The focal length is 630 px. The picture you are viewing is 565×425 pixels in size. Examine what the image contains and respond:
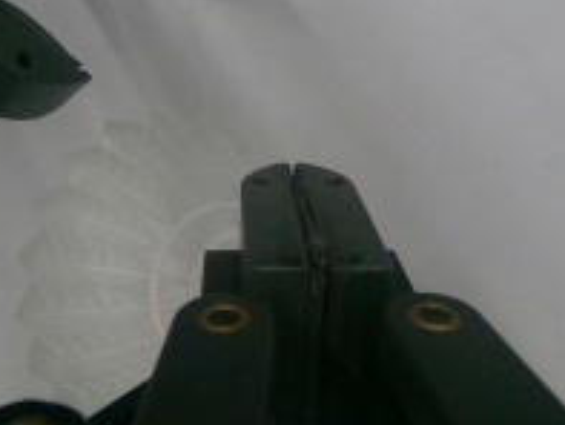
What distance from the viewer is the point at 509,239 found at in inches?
8.39

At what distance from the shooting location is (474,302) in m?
0.208

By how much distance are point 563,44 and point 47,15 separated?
202 mm

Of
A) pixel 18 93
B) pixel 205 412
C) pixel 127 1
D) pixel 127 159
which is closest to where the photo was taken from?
pixel 205 412

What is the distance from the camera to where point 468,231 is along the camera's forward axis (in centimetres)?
21.4

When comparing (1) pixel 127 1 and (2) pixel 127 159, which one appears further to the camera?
(1) pixel 127 1

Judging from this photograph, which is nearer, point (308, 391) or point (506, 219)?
point (308, 391)

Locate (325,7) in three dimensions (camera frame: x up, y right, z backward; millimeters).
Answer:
(81, 17, -242)

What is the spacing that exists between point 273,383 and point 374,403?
1.9cm

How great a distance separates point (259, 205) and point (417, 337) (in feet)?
0.139

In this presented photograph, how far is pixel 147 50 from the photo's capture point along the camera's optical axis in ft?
0.792

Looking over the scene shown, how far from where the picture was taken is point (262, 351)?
69 mm

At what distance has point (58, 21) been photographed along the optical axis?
0.812ft

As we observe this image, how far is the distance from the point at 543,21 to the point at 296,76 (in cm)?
9.4

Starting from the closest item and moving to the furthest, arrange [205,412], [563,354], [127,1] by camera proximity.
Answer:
[205,412]
[563,354]
[127,1]

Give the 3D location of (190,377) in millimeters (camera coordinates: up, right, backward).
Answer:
(-17, -9, -64)

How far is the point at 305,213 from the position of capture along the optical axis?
4.03 inches

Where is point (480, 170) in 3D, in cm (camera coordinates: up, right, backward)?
(1.5, 6.8, -22.0)

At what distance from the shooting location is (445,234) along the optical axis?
214mm

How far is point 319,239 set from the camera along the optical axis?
90 mm

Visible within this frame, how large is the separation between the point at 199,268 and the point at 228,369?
15.0 cm

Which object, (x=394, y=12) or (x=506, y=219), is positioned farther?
(x=394, y=12)

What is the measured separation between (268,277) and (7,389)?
16.2 centimetres
